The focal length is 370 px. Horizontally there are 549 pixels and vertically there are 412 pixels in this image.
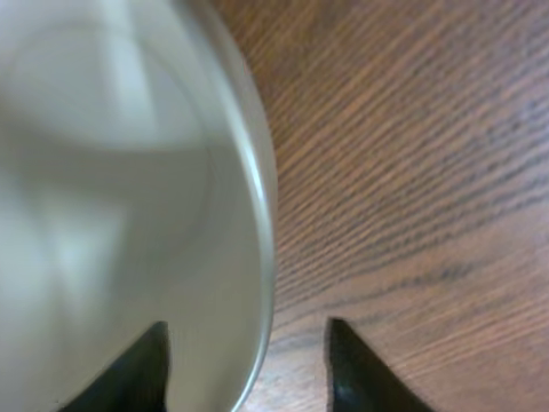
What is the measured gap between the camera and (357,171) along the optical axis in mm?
122

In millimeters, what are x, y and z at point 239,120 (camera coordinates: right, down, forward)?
(-11, -28, 119)

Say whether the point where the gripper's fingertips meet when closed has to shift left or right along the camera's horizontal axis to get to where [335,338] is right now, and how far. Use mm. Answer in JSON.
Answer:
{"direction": "right", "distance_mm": 23}

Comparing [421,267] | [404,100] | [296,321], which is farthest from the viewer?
[296,321]

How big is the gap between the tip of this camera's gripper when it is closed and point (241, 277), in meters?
0.05

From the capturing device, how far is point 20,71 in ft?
0.42

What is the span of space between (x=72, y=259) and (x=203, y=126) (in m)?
0.09

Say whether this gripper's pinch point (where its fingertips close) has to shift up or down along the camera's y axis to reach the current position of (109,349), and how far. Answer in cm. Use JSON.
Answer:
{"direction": "down", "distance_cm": 3.9}

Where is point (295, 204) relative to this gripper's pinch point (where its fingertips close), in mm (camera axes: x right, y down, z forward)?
(17, -35, 37)

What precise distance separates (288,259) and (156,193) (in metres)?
0.06

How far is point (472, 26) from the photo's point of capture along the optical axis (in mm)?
100

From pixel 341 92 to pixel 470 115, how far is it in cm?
3.6

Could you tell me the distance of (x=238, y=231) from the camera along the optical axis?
13.7 centimetres

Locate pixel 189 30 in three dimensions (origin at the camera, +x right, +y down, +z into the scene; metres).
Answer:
(-0.026, -0.053, 0.110)

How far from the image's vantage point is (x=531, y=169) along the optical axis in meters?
0.11

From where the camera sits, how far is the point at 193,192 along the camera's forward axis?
13.5 cm

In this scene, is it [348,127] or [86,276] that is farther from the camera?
[86,276]

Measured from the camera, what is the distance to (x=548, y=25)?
0.10m

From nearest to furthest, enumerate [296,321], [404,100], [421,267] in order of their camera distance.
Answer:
[404,100]
[421,267]
[296,321]

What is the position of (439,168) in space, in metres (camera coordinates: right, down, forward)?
(0.049, -0.011, 0.116)

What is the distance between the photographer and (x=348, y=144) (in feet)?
0.39

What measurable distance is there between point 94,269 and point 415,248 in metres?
0.13

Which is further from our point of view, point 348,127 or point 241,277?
point 241,277

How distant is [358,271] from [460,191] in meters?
0.04

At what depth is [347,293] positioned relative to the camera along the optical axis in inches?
5.58

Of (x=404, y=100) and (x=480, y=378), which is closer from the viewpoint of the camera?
(x=404, y=100)

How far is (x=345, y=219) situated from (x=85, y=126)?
0.332 feet
